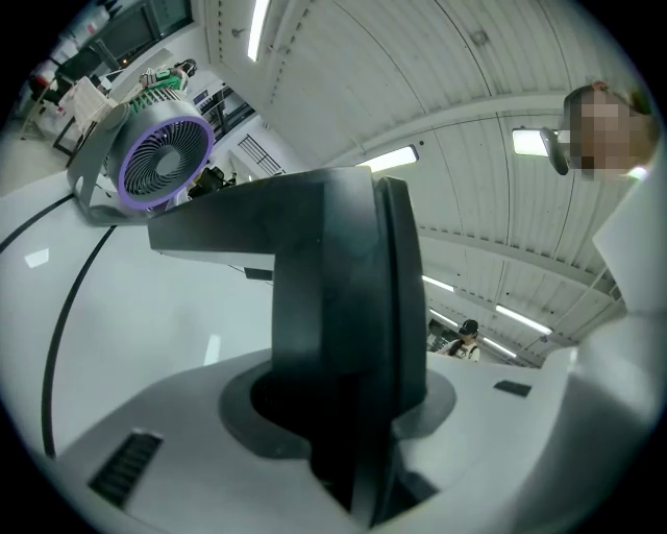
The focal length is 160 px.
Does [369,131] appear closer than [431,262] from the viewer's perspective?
Yes

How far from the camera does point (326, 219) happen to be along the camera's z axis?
62mm

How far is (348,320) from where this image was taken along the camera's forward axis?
2.19 inches

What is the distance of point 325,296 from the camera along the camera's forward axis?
0.058 metres

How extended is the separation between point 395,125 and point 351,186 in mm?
2380

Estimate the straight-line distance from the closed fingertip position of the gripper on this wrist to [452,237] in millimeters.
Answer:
3193

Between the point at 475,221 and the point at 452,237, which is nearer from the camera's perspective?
the point at 475,221

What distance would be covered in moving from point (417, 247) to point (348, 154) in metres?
3.002

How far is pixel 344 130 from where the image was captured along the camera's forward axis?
2.078 metres

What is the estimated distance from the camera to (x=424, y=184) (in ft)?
6.672

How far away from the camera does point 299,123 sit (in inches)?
97.00

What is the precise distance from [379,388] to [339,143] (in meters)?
3.255

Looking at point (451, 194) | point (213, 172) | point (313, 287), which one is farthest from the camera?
point (213, 172)

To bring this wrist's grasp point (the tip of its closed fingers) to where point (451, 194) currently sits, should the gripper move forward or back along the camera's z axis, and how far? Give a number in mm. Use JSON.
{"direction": "forward", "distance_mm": 1724}

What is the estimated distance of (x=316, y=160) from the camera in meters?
3.199

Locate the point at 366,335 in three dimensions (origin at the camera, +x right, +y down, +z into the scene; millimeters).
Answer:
(12, 25, 55)

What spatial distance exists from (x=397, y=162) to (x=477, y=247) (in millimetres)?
1869

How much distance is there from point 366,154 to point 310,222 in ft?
9.197

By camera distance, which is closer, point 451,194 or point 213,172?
point 451,194

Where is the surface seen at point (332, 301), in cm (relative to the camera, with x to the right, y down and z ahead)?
(-0.1, 1.3, 5.7)

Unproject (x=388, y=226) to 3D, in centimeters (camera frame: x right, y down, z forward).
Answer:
(2.2, -1.6, 6.2)

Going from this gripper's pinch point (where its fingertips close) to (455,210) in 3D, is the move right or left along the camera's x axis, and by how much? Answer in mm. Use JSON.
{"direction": "right", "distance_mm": 1839}

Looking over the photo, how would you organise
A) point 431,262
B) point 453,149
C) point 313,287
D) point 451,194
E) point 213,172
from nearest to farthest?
1. point 313,287
2. point 453,149
3. point 451,194
4. point 213,172
5. point 431,262

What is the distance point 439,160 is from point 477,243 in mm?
1503

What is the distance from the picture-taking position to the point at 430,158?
1.614 meters

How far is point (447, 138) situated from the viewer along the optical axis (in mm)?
1235

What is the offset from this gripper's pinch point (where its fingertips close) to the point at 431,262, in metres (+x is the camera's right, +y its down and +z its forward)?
(2.425, -0.163, 3.476)
